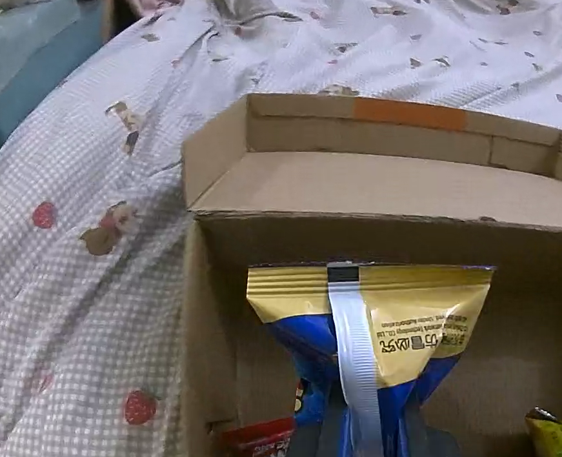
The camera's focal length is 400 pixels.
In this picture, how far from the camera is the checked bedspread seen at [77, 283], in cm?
It's 27.8 centimetres away.
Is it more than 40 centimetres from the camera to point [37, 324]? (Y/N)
N.
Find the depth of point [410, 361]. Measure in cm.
It's about 9.4 centimetres away.
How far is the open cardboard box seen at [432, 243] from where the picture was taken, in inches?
Estimated at 6.6 inches.
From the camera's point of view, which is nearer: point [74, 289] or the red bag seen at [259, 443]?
The red bag seen at [259, 443] is nearer the lens.
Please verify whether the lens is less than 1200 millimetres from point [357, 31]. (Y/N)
Y.
